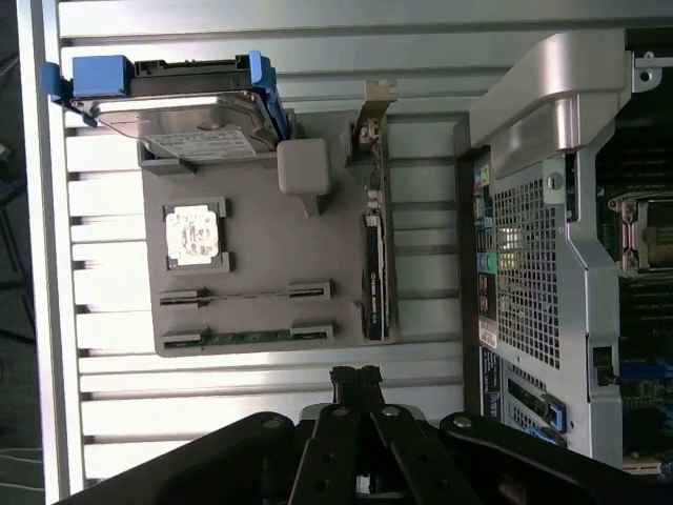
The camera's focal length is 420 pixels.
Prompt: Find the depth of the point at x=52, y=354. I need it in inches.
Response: I'd say 14.6 inches.

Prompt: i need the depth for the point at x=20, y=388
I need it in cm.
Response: Approximately 121.2 centimetres.

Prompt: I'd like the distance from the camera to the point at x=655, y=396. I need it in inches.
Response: It's roughly 14.2 inches from the lens.

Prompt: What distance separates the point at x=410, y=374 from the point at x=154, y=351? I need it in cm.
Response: ~23.3 centimetres

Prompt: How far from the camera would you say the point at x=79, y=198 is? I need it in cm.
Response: Depth: 36.9 centimetres.

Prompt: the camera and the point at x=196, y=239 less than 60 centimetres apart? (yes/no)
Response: yes

